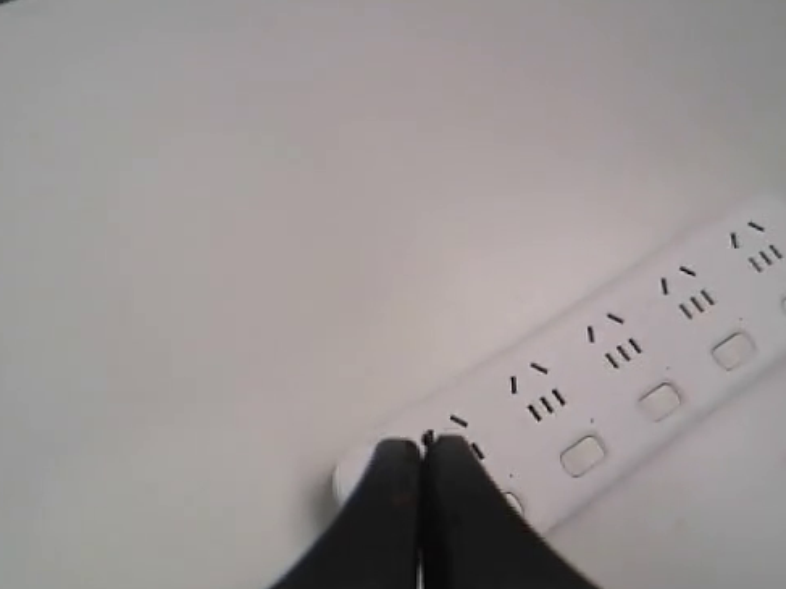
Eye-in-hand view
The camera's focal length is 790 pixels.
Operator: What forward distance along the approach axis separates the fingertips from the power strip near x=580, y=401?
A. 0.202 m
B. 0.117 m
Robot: A
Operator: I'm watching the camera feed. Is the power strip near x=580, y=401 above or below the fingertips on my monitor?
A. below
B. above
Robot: B
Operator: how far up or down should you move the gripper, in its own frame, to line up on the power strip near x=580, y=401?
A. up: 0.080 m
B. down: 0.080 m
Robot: B
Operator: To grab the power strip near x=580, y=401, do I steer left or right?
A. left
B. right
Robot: B
